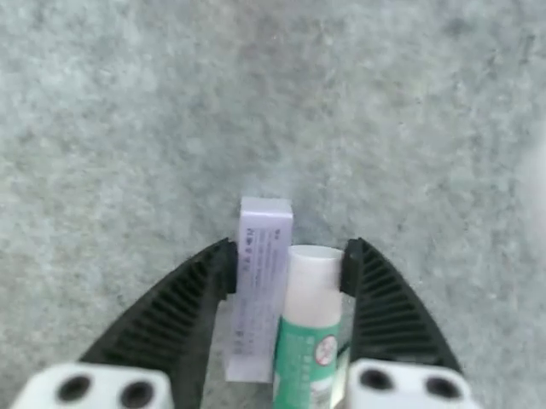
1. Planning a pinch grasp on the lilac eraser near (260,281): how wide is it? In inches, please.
0.6
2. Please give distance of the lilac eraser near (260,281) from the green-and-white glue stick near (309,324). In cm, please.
2.0
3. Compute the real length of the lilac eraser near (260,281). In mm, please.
62
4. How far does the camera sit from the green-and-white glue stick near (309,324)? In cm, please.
12.0
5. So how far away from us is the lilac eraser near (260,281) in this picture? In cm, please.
11.9
